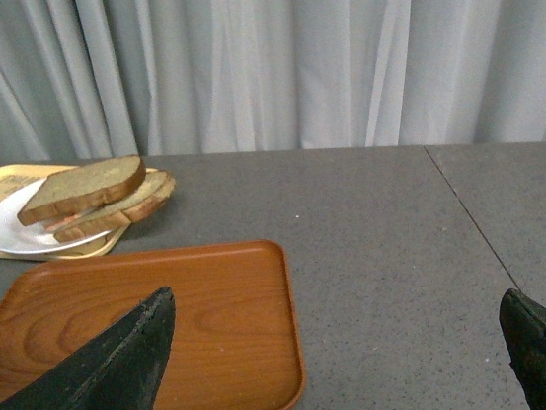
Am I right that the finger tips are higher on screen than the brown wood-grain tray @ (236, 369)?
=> Yes.
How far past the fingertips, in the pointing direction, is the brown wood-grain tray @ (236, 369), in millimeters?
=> 154 mm.
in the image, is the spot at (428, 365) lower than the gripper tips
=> Yes.
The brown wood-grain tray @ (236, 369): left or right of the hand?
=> Left.
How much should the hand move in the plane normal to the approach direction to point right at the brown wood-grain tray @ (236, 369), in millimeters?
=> Left: 70 mm and down: 226 mm.
